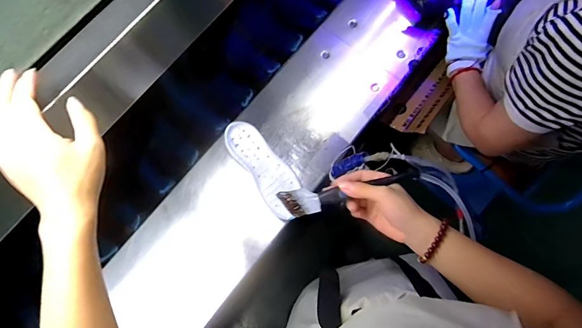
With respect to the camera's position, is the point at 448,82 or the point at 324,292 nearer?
the point at 324,292

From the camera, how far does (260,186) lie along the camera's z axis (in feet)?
2.420

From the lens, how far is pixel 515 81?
59.6 cm

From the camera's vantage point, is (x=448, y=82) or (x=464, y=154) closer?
(x=448, y=82)

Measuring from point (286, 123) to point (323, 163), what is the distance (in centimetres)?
12.8

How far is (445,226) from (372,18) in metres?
0.619

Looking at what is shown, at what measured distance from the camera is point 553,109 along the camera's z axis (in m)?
0.566

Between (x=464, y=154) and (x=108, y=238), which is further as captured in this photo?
(x=464, y=154)

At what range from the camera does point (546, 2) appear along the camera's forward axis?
23.74 inches

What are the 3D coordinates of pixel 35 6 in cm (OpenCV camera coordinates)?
(-29.4, -18.1, 41.1)

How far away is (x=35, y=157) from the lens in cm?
31.9

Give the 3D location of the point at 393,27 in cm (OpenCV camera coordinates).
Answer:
(25.6, -34.0, 88.9)

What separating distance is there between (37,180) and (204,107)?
0.569 meters

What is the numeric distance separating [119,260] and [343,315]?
481 mm

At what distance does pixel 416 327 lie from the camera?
0.892 feet

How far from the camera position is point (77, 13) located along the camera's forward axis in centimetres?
40.0

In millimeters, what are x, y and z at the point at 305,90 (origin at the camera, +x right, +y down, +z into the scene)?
(34, -169, 821)

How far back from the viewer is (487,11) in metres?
0.755

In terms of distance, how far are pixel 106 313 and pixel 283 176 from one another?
1.492ft

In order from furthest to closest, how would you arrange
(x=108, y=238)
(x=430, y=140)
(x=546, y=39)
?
1. (x=430, y=140)
2. (x=108, y=238)
3. (x=546, y=39)

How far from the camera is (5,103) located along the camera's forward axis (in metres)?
0.317

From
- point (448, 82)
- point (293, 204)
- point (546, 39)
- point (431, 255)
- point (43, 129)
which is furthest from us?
point (448, 82)

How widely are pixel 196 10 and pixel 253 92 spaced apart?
9.25 inches
